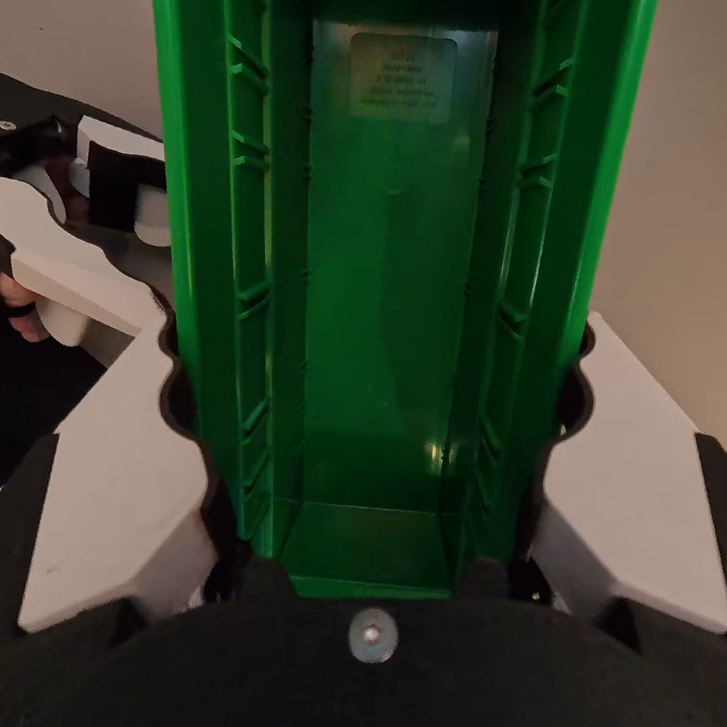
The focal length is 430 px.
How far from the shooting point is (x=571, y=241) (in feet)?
0.36

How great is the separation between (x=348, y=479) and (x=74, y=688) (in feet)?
0.64

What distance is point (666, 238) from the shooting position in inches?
10.31

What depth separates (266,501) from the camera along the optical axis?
0.19 m

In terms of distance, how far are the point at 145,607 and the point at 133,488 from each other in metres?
0.02

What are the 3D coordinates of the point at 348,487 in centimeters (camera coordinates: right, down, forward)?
(-0.7, 6.8, 24.2)

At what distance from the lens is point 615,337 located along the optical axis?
0.354ft

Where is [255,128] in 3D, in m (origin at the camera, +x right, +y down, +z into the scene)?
(-0.035, -0.079, 0.138)

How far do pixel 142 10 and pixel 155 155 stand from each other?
105 millimetres

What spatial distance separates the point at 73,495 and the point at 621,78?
0.451 feet

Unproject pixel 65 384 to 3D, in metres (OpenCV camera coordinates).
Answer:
(-0.223, 0.014, 0.332)

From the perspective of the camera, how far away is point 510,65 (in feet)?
0.49

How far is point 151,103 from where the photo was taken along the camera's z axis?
26.0cm

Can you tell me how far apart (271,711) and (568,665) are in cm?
3.2

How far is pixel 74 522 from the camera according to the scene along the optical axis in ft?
0.23

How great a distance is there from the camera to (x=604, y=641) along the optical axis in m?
0.05

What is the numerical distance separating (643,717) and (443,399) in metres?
0.18

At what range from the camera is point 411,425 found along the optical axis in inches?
8.89
